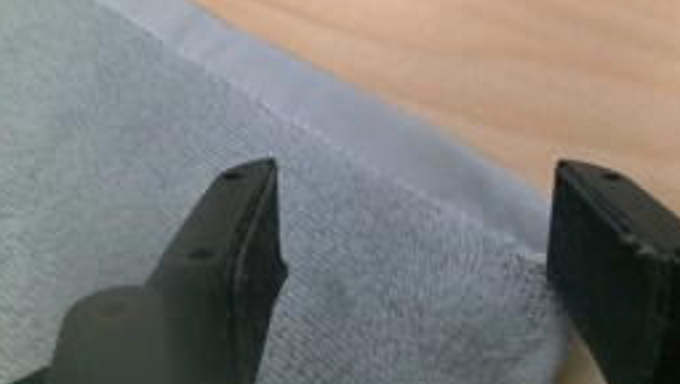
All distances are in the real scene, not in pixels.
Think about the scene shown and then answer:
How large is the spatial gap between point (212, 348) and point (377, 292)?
3.6 cm

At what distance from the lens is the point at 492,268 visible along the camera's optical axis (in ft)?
0.324

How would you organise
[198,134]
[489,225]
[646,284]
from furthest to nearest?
[198,134]
[489,225]
[646,284]

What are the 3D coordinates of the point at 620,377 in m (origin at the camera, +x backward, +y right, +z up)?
(-0.078, 0.038, -0.025)

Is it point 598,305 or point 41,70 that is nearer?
point 598,305

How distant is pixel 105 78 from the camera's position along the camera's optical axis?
0.163 m

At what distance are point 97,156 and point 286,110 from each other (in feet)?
0.165

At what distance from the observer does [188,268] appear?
0.071m

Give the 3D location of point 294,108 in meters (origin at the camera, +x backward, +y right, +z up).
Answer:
(-0.148, -0.011, 0.022)

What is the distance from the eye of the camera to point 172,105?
155 millimetres

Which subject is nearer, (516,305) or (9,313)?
(516,305)

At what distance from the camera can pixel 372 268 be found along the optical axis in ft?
0.346

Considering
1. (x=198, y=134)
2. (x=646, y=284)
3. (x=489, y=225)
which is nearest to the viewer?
(x=646, y=284)

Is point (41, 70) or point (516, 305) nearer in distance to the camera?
point (516, 305)

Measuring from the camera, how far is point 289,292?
0.349ft

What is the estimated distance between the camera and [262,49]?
0.158 metres

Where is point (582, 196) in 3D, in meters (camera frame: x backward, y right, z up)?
(-0.086, 0.037, -0.001)

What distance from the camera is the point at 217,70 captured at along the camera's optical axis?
158mm

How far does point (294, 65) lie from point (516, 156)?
6.3 centimetres

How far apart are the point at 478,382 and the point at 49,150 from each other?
0.124 meters

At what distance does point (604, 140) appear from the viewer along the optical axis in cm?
12.8

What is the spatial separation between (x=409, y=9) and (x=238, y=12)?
1.94 inches
